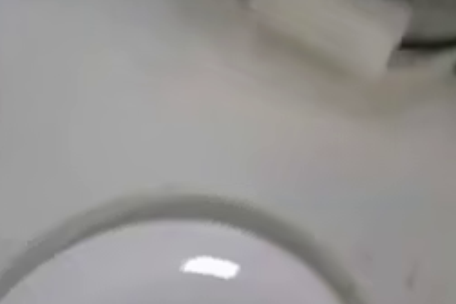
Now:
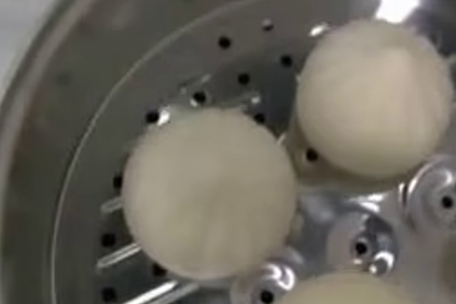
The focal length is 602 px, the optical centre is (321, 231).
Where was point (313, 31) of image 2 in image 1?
out of view
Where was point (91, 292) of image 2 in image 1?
out of view
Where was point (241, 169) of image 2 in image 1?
out of view
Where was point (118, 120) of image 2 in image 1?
out of view
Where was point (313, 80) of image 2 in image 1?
out of view
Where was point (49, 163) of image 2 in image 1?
out of view
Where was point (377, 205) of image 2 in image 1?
out of view
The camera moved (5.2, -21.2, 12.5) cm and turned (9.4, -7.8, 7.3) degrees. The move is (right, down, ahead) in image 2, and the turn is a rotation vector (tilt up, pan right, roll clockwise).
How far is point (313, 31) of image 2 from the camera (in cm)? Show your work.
Same point in image 1: out of view, so can't triangulate
Depth by eye ≈ 31.1 cm
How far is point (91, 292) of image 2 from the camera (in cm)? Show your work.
Same point in image 1: out of view, so can't triangulate
Depth by eye ≈ 26.2 cm
